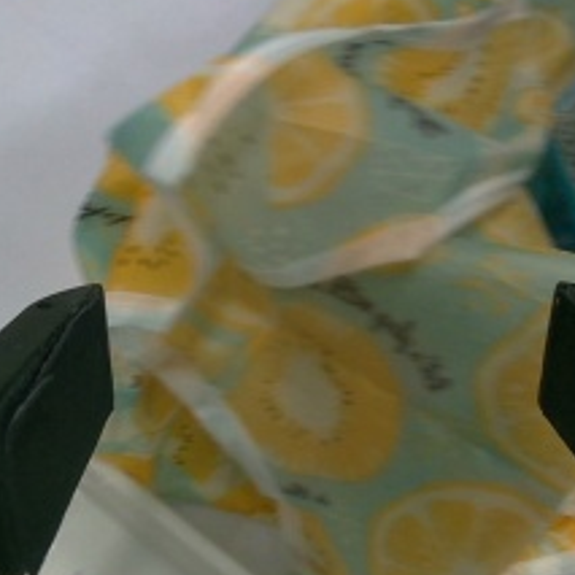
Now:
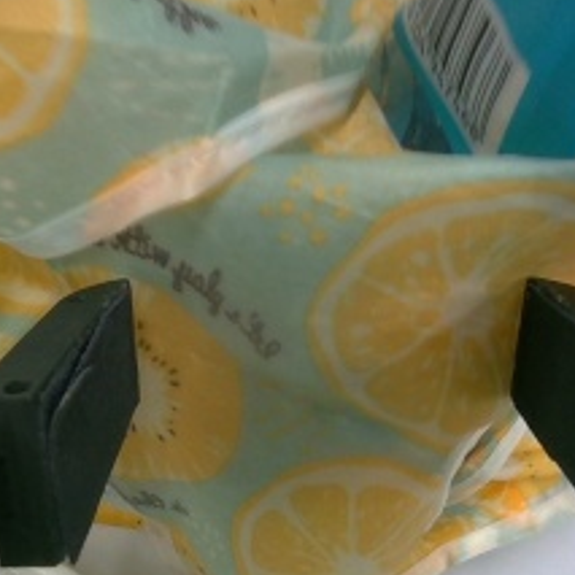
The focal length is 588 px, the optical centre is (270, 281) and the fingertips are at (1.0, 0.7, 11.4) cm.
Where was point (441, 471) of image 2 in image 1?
[555, 506]
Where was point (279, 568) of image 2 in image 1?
[405, 561]
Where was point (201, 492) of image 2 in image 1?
[348, 490]
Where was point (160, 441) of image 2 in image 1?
[323, 445]
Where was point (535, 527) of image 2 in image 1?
out of view
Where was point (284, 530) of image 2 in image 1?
[417, 531]
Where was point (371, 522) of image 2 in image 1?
[489, 537]
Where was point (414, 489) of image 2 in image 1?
[529, 517]
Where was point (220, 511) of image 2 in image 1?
[363, 507]
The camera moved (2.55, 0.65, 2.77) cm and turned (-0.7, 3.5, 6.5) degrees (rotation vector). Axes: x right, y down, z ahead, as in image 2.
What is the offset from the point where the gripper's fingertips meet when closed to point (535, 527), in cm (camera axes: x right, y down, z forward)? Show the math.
In image 1: out of view, so can't triangulate
Depth ~ 21.9 cm
Right of the camera ~ 10.0 cm
Down from the camera ~ 9.3 cm
Offset = (right, down, depth) - fingertips = (10.0, 9.3, 21.9) - (1.0, 0.7, 11.4) = (9.0, 8.6, 10.5) cm
Would the fingertips close on that exact spot? no
